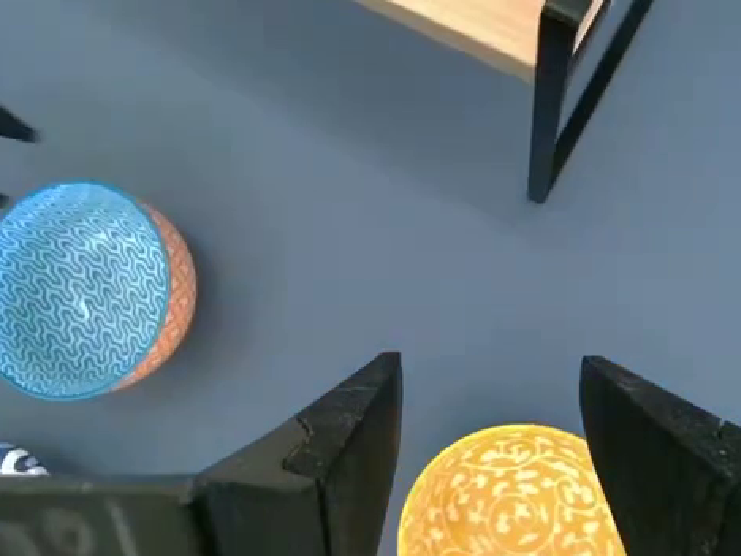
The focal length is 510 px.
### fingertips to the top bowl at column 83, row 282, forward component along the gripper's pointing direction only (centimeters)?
17.0 cm

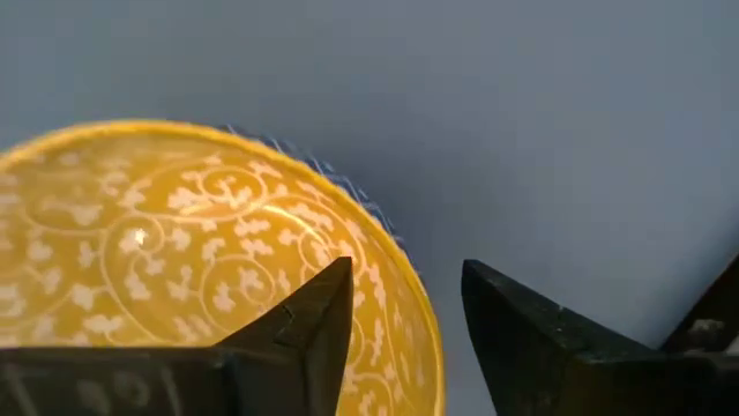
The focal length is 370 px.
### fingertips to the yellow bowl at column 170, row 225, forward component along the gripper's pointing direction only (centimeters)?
1.3 cm

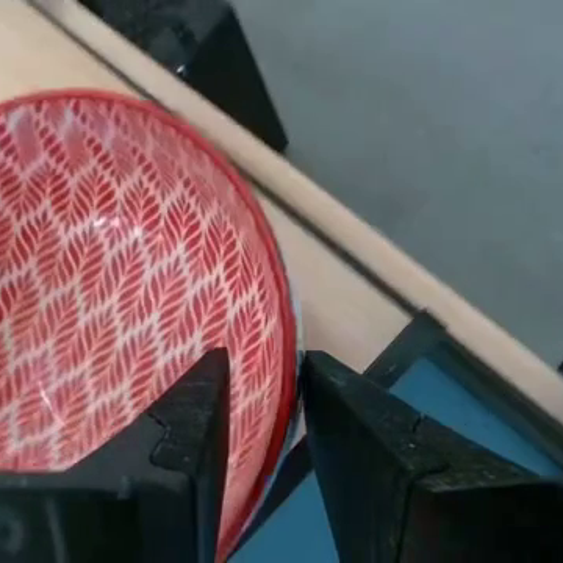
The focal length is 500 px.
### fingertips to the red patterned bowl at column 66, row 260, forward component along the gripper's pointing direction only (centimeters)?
4.9 cm

